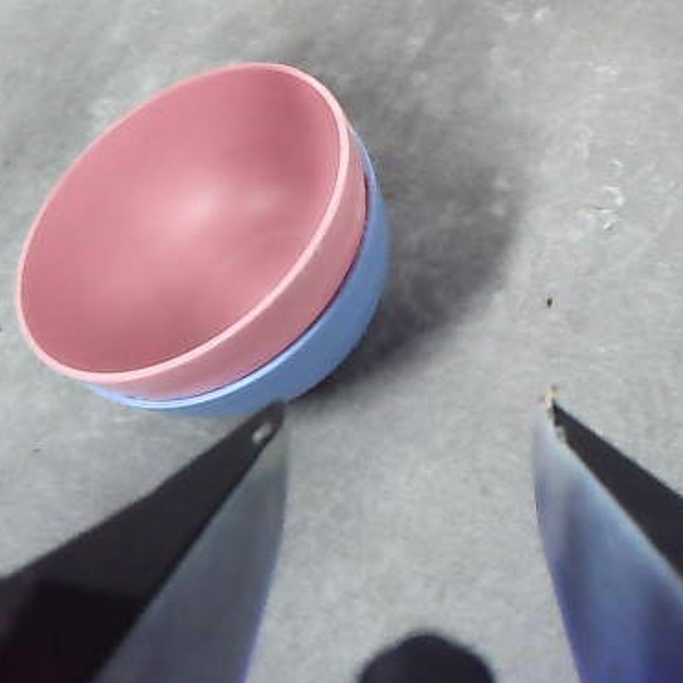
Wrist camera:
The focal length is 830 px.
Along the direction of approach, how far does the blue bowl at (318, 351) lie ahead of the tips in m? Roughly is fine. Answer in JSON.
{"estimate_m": 0.17}

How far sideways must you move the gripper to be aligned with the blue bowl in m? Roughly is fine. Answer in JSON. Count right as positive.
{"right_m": -0.04}

